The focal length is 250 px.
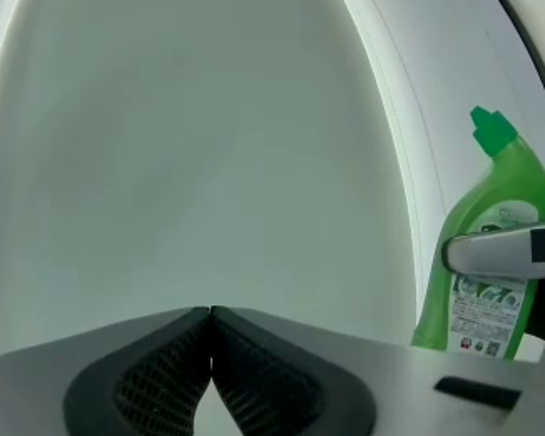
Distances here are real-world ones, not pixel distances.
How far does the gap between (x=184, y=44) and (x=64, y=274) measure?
446mm

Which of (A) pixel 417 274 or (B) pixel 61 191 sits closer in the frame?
(B) pixel 61 191

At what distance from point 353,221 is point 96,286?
40.6cm

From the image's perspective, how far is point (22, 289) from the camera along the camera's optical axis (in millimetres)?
292

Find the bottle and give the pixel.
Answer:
(514, 189)

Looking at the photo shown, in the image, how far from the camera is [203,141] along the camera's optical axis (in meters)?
0.358

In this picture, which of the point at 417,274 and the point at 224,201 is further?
the point at 417,274

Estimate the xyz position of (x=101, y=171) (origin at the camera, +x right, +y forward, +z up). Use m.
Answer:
(-0.264, 0.327, 0.070)

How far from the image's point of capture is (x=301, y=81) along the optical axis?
15.43 inches

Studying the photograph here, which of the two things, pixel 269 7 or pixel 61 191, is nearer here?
pixel 61 191

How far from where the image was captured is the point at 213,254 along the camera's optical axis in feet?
1.162

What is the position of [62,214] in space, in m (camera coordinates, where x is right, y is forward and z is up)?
(-0.328, 0.313, -0.003)

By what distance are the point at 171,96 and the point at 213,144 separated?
0.365ft

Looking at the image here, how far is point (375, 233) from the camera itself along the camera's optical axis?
400 millimetres

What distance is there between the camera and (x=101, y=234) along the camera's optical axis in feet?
1.065

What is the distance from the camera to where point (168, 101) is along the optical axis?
0.351 m

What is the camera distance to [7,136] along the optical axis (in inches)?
11.46

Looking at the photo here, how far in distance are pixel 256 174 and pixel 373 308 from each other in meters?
0.276
